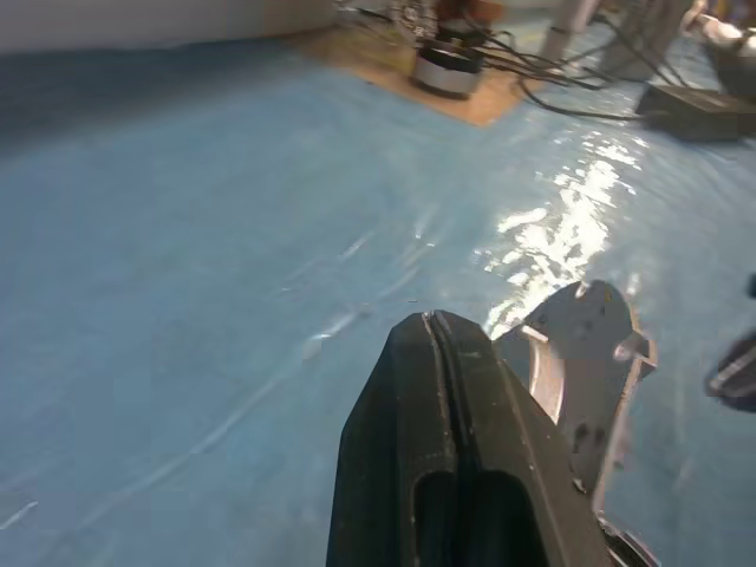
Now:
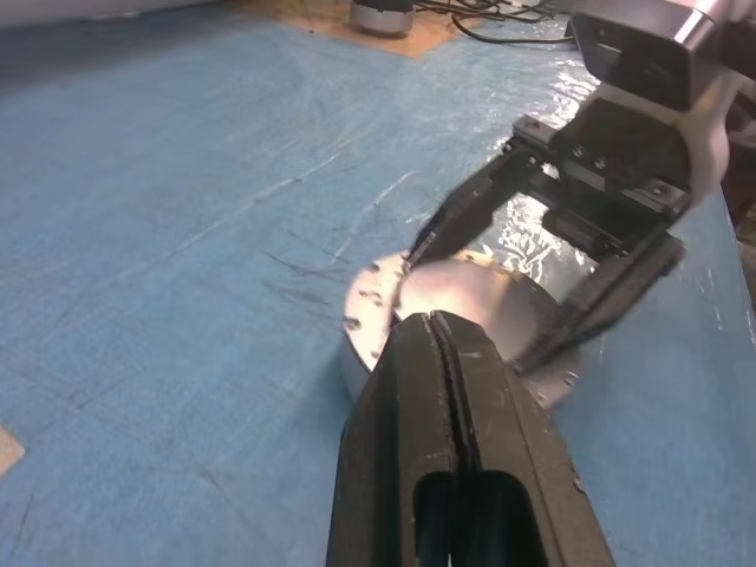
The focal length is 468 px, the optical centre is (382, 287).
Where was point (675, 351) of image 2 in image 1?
out of view
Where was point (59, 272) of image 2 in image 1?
[40, 477]
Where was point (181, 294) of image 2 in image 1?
[213, 540]
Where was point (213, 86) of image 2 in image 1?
[259, 152]
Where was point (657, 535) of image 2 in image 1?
out of view
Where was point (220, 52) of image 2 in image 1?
[268, 103]
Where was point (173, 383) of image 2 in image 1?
out of view
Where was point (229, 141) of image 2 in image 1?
[278, 240]
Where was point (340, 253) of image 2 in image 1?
hidden
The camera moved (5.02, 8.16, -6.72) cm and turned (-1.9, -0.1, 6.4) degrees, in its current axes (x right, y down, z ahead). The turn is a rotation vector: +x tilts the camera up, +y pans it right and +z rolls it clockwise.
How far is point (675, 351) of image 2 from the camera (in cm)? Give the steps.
In image 1: out of view, so can't triangulate
Depth ≈ 22.8 cm
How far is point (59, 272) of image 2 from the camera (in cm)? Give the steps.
In image 1: (40, 477)
Lens distortion: too large to triangulate
Depth ≈ 23.0 cm
